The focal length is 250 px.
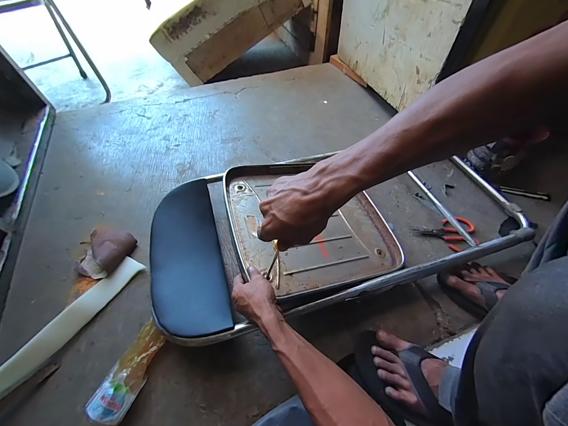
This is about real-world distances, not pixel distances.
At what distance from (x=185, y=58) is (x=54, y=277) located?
1.06 meters

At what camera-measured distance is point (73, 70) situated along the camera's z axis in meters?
1.49

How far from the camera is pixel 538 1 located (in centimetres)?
60.4

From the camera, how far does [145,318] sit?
22.44 inches

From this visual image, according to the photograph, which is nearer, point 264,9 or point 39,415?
point 39,415

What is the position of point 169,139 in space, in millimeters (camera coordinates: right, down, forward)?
(-412, -263, 893)

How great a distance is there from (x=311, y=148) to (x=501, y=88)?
0.67 m

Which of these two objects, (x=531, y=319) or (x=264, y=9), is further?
(x=264, y=9)

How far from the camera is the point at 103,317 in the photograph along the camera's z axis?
55.8 cm

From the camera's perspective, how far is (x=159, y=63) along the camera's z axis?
1430 millimetres

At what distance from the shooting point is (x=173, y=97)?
1029 millimetres

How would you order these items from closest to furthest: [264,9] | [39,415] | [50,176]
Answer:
[39,415], [50,176], [264,9]

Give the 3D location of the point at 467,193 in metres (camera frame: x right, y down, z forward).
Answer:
(0.535, -0.057, 0.726)

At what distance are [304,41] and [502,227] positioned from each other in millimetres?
1266

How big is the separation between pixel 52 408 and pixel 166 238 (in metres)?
0.37

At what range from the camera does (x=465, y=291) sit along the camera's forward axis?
1.816 ft

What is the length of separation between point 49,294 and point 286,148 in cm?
75.3

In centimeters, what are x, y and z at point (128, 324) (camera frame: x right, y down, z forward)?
(-35.0, 25.0, 55.8)

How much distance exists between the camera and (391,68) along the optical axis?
0.85 m

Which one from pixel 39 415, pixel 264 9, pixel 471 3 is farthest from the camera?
pixel 264 9

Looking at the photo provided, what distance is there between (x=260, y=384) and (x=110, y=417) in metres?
0.26

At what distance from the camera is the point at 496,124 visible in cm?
21.8
